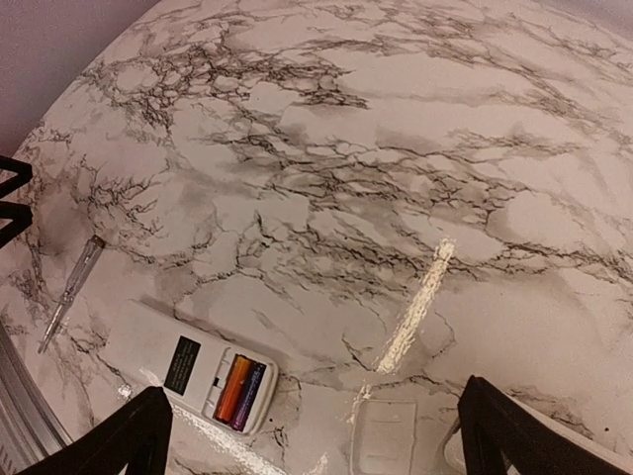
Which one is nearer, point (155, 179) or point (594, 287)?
point (594, 287)

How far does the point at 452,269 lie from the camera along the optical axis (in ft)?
0.683

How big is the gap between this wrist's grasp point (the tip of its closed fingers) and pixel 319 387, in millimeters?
110

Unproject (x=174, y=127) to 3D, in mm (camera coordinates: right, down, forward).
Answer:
(-142, -114, 330)

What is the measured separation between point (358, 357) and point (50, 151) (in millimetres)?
488

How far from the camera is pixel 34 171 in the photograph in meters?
0.381

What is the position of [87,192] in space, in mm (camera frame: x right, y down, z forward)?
(-245, -47, 322)

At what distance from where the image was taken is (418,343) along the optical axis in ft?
0.635

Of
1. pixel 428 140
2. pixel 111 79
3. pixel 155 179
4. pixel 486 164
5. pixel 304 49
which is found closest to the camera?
pixel 486 164

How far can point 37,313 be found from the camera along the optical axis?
0.269 meters

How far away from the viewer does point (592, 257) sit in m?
0.185

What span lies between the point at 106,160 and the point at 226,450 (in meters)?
0.323

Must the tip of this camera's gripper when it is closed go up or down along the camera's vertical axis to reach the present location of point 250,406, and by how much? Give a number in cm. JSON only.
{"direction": "down", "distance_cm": 5.1}

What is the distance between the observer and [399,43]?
316mm

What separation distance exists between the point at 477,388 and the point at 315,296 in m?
0.143

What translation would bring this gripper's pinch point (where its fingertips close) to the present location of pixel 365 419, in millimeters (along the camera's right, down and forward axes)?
(31, 58, 87)

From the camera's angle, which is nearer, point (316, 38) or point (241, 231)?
point (241, 231)

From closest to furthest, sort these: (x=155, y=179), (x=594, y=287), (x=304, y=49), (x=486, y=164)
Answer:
(x=594, y=287) < (x=486, y=164) < (x=155, y=179) < (x=304, y=49)

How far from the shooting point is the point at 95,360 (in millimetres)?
233

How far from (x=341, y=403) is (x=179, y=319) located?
130mm

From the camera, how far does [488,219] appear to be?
0.217 m

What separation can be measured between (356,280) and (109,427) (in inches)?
6.91

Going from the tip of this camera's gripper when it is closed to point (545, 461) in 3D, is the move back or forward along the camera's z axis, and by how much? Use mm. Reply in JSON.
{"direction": "back", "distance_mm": 44}

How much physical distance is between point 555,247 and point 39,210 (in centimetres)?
53.3

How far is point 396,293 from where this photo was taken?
21.0 centimetres

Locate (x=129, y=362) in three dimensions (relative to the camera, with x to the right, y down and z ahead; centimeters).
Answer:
(-12.7, 9.0, 20.8)
